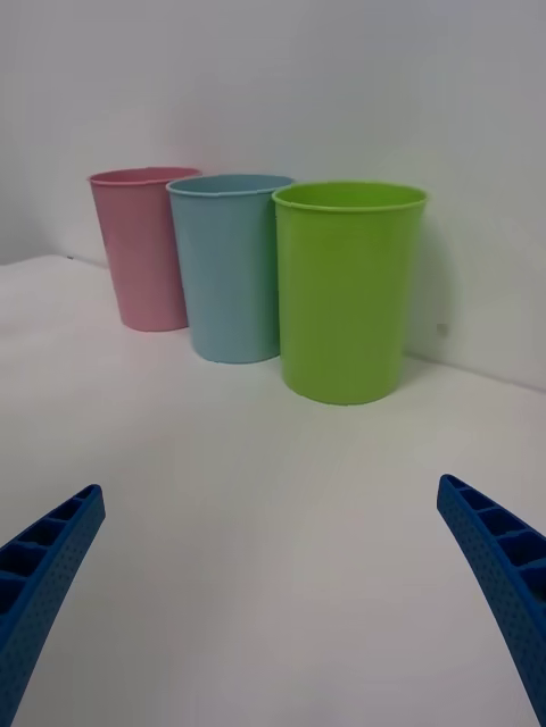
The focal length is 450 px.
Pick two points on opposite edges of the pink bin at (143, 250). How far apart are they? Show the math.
Real size: about 26.4 cm
Opposite edges: (145, 168), (145, 331)
Size in pixels = 331 - 168 = 163 px
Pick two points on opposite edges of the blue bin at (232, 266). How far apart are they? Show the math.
Real size: about 26.5 cm
Opposite edges: (223, 362), (230, 175)
Size in pixels = sqrt((230 - 223)^2 + (362 - 175)^2) = 187 px
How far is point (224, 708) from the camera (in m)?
0.259
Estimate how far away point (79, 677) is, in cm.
27.4
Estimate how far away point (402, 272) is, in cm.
44.8
